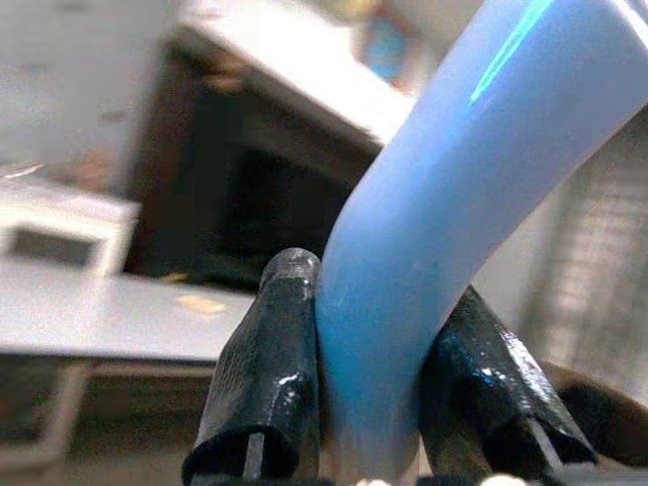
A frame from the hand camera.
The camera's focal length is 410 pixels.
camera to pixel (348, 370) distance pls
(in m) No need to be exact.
Pixel (348, 370) sits about 0.07 m away.
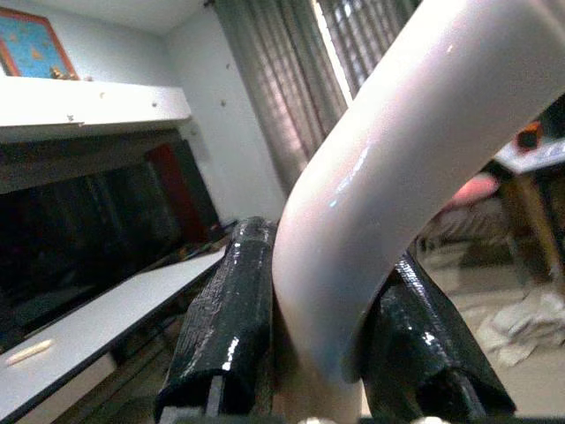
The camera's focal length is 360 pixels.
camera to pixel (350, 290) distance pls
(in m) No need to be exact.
Pixel (350, 290) sits about 0.06 m away.
